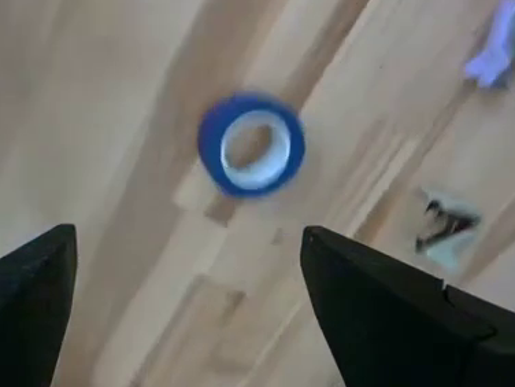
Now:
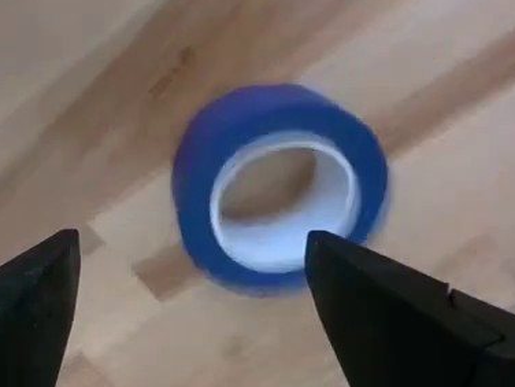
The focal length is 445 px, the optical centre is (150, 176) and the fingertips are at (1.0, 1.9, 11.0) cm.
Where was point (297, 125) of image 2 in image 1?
[254, 108]
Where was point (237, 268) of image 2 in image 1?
[251, 188]
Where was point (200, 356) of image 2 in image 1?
[259, 250]
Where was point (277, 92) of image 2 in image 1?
[239, 97]
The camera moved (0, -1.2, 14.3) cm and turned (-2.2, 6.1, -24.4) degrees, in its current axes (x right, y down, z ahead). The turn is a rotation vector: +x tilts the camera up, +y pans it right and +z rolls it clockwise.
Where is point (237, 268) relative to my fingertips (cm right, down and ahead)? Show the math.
In image 1: (251, 188)
Lens distortion: small
With the camera's turn undone = (251, 188) rotated by (2.2, -6.1, 24.4) degrees = (193, 201)
Shift in y = 201 - 268 = -67 px
Pixels from centre = 201 - 176 = 25 px
Depth = (focal length * move down - pixels from centre * move ahead) / shift = (445 * (-1.2) - 25 * 14.3) / (-67) = (-534 - 357.5) / (-67) = -891.5 / (-67) = 13.3 cm
Right of the camera = (x - centre x) * depth / focal length = (237 - 150) * 13.3 / 445 = 2.6 cm
Down from the camera = (y - centre y) * depth / focal length = (268 - 176) * 13.3 / 445 = 2.7 cm
Offset = (right, down, depth) - fingertips = (2.6, 2.7, 13.3) - (1.0, 1.9, 11.0) = (1.6, 0.8, 2.3) cm
If I closed now, would that point be between the fingertips? no
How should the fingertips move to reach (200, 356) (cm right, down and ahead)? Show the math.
In image 1: (259, 250)
Lens distortion: small
With the camera's turn undone = (259, 250) rotated by (2.2, -6.1, 24.4) degrees = (175, 260)
Shift in y = 260 - 356 = -96 px
Pixels from centre = 260 - 176 = 84 px
Depth = (focal length * move down - pixels from centre * move ahead) / shift = (445 * (-1.2) - 84 * 14.3) / (-96) = (-534 - 1201.2) / (-96) = -1735.2 / (-96) = 18.1 cm
Right of the camera = (x - centre x) * depth / focal length = (200 - 150) * 18.1 / 445 = 2.0 cm
Down from the camera = (y - centre y) * depth / focal length = (356 - 176) * 18.1 / 445 = 7.3 cm
Offset = (right, down, depth) - fingertips = (2.0, 7.3, 18.1) - (1.0, 1.9, 11.0) = (1.0, 5.4, 7.1) cm
If I closed now, would that point be between the fingertips? no
